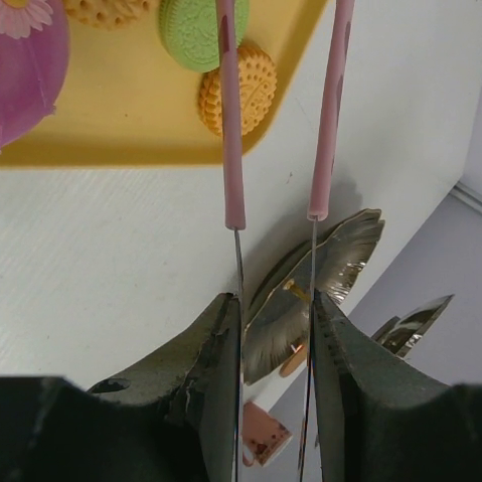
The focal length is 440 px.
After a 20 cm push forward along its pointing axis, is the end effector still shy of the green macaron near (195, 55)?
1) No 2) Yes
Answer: 1
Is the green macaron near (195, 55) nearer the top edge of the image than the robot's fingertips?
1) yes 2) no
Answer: 1
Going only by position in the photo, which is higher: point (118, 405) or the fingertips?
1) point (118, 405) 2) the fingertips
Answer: 2
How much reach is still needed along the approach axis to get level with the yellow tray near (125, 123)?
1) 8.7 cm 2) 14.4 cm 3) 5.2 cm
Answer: 1
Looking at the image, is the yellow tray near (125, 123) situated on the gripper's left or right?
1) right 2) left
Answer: 2
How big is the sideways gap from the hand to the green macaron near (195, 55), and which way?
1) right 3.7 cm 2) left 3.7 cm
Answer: 2
